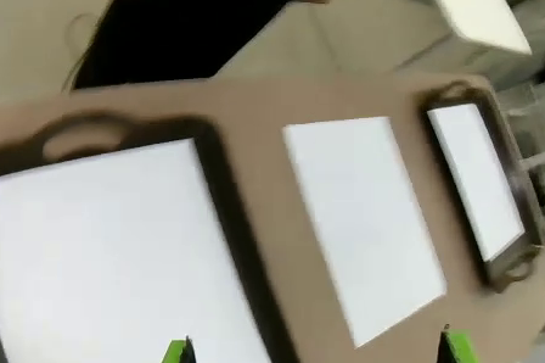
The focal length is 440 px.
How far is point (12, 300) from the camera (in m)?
0.32
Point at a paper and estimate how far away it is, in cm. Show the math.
Position in the image: (348, 165)
Edge pixels: (334, 122), (402, 319)
Size in the image = √((402 − 334)² + (319 − 122)²) = 208 px
Real size ≈ 29.5 cm
Depth = focal length × real size / size in the image = 440 × 29.5 / 208 = 62.4 cm
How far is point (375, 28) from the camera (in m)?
2.23
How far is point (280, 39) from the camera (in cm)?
177.8
